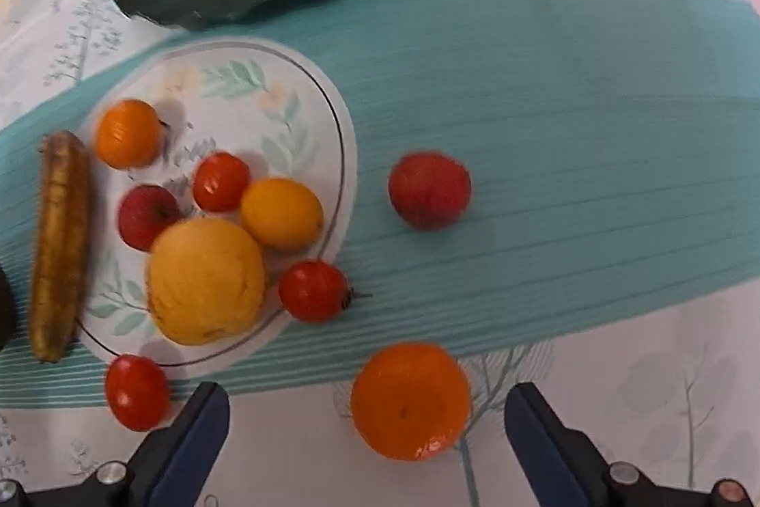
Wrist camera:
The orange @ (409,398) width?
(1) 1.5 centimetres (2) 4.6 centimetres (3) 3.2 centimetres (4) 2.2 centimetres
(2) 4.6 centimetres
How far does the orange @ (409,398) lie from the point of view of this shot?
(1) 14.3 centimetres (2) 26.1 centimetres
(1) 14.3 centimetres
